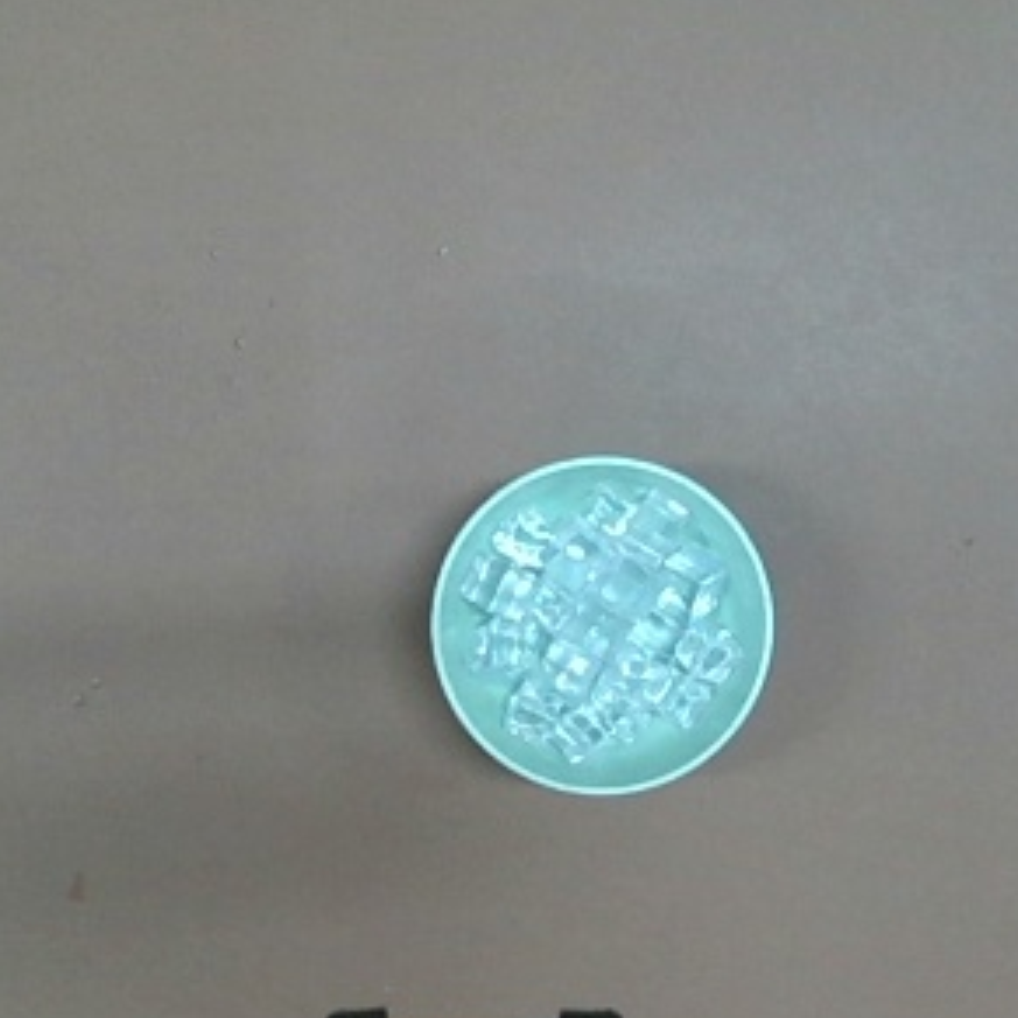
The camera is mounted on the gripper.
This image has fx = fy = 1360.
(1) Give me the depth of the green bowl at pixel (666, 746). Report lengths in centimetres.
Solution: About 55.4 cm.
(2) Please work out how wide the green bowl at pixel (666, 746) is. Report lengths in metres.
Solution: Best guess: 0.135 m.
